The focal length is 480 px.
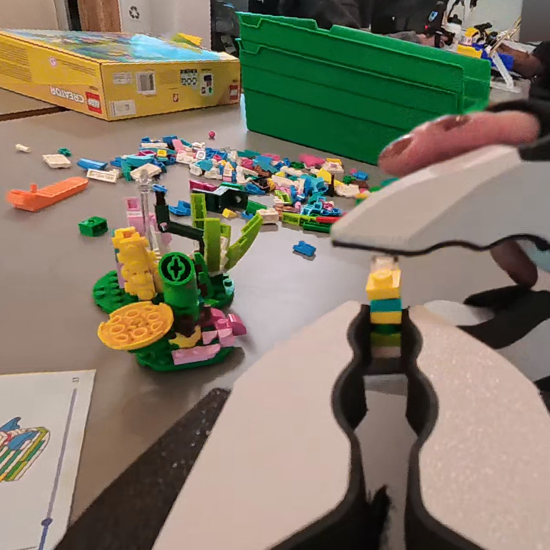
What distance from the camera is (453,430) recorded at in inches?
3.03

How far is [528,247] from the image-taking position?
172mm

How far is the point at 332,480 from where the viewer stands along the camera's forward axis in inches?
2.82

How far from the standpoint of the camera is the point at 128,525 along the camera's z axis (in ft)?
0.232

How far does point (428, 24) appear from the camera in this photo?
163.2 cm

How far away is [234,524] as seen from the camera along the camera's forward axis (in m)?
0.067
